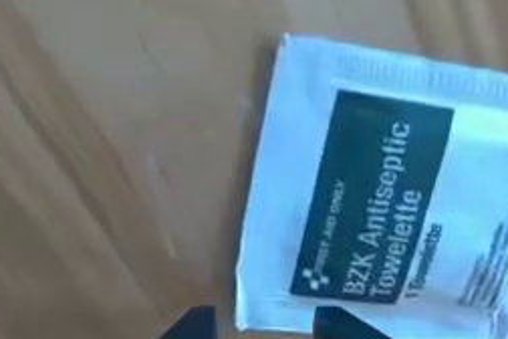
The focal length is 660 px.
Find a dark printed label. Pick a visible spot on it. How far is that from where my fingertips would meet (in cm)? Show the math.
Where the fingertips would meet: pixel (276, 332), depth ≈ 10.9 cm
Dark printed label: pixel (390, 134), depth ≈ 11.2 cm
Ahead = object depth − fingertip depth = 11.2 − 10.9 = 0.3 cm
Right of the fingertips ≈ 2.0 cm
Down from the fingertips ≈ -3.3 cm
Straight-line distance = √(ahead² + right² + down²) = √(0.3² + 2.0² + (-3.3)²) = 3.9 cm
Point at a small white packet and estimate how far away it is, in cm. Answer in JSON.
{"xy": [422, 160], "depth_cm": 11.5}
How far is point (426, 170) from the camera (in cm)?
11.6
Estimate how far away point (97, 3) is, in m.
0.100
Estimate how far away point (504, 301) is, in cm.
12.8
